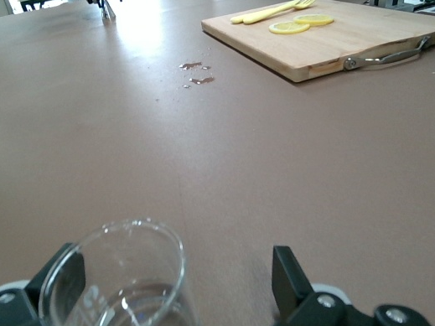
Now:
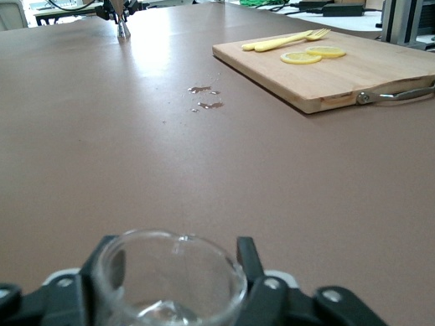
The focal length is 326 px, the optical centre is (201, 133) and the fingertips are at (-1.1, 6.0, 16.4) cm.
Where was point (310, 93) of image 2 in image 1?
[298, 62]
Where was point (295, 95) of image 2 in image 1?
[283, 65]
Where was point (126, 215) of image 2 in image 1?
[127, 189]
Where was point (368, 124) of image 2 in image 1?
[355, 89]
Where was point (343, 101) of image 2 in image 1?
[330, 68]
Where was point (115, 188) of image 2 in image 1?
[114, 165]
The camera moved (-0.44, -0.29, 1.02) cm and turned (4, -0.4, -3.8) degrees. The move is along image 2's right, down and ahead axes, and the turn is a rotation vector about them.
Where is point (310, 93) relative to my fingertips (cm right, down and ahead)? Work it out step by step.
In image 1: (298, 62)
Lens distortion: small
Corrected for the turn = (298, 62) rotated by (-4, 0.4, 3.8) degrees = (303, 92)
Parallax in x = 303 - 310 = -7 px, too small to triangulate
Depth by eye ~ 34.6 cm
Right of the camera = (x - centre x) * depth / focal length = (310 - 201) * 34.6 / 326 = 11.6 cm
Down from the camera = (y - centre y) * depth / focal length = (93 - 133) * 34.6 / 326 = -4.2 cm
From the fingertips = (right, down, depth) - fingertips = (11.6, -4.2, 34.6) - (-1.1, 6.0, 16.4) = (12.7, -10.2, 18.2) cm
Between the fingers? no
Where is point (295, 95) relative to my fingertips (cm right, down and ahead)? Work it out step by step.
In image 1: (283, 65)
Lens distortion: small
Corrected for the turn = (283, 65) rotated by (-4, 0.4, 3.8) degrees = (288, 94)
Parallax in x = 288 - 295 = -7 px, too small to triangulate
Depth by eye ~ 35.1 cm
Right of the camera = (x - centre x) * depth / focal length = (295 - 201) * 35.1 / 326 = 10.1 cm
Down from the camera = (y - centre y) * depth / focal length = (95 - 133) * 35.1 / 326 = -4.1 cm
From the fingertips = (right, down, depth) - fingertips = (10.1, -4.1, 35.1) - (-1.1, 6.0, 16.4) = (11.2, -10.1, 18.7) cm
Between the fingers? no
